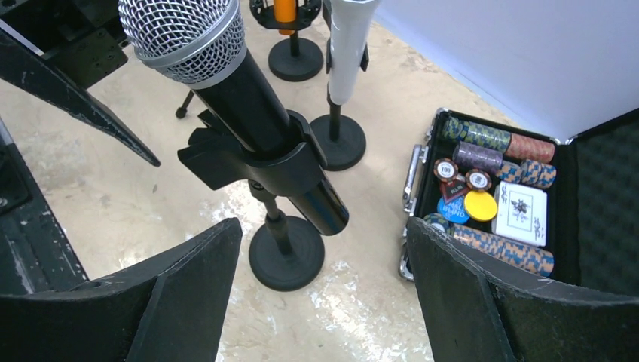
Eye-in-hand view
Determine if the end effector, advanced 3 cm along its pointing direction, would still be short of the black microphone at (x=227, y=99).
Answer:
Yes
does the gripper's pointing line pass within 3 cm of the black microphone at (x=227, y=99)
Answer:
No
